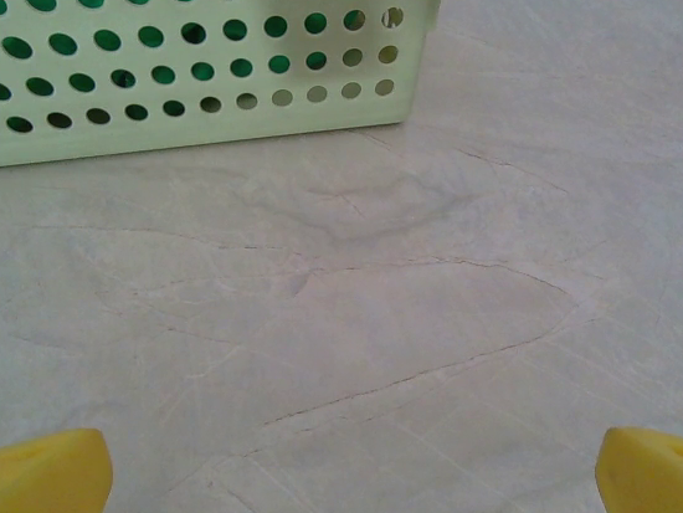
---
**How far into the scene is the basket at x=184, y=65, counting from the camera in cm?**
17.5

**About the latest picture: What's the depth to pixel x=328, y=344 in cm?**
16.3

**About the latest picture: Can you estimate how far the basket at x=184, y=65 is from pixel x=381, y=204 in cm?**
9.0

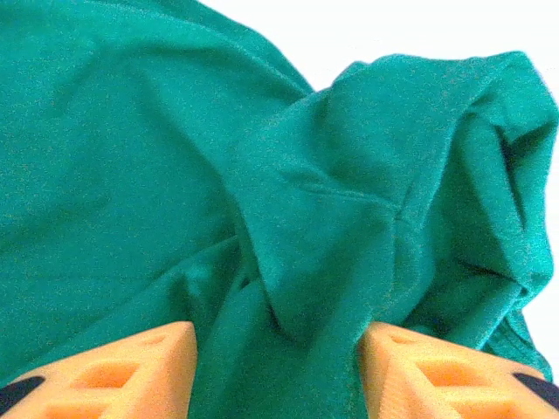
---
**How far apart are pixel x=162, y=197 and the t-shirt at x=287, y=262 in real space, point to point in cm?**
7.1

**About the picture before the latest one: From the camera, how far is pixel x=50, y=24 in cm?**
15.4

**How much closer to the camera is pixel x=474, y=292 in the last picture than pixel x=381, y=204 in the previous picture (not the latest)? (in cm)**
6.0

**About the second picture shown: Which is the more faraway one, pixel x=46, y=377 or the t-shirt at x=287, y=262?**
t-shirt at x=287, y=262

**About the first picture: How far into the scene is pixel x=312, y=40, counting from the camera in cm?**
17.8

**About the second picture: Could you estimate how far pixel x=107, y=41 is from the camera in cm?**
13.5

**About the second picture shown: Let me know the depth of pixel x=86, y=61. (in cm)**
13.3

